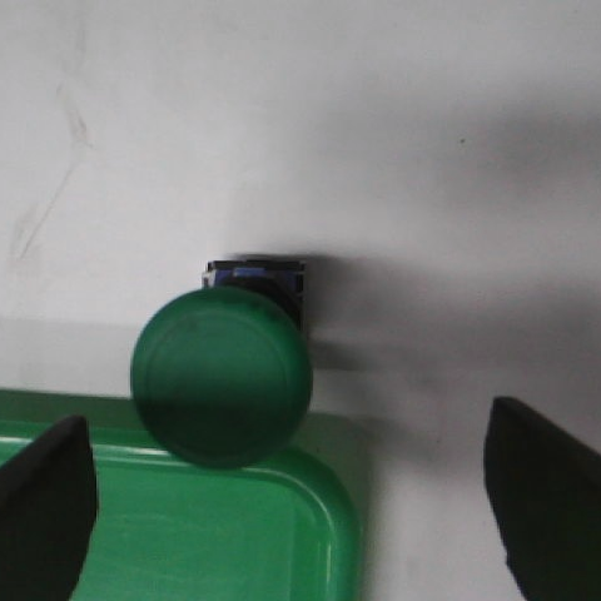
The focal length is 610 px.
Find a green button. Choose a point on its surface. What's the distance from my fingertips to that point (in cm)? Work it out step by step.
Where the fingertips would meet: at (298, 455), depth ≈ 11.7 cm
Green button: at (220, 369), depth ≈ 12.8 cm
Ahead = object depth - fingertip depth = 12.8 - 11.7 = 1.1 cm
Right of the fingertips ≈ -1.6 cm
Down from the fingertips ≈ -1.5 cm
Distance = √(ahead² + right² + down²) = √(1.1² + (-1.6)² + (-1.5)²) = 2.5 cm
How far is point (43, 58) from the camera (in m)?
0.20
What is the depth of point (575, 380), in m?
0.20
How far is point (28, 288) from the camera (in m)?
0.21
